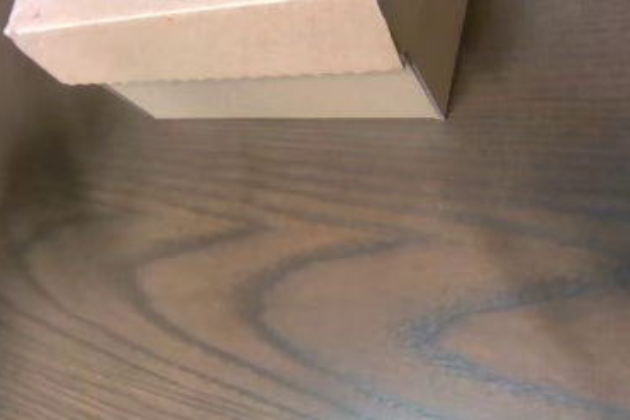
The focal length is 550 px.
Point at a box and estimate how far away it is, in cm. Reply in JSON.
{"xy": [202, 51], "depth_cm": 23.4}
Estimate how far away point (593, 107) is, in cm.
23.8
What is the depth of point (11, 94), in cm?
44.2
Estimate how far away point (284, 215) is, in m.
0.302
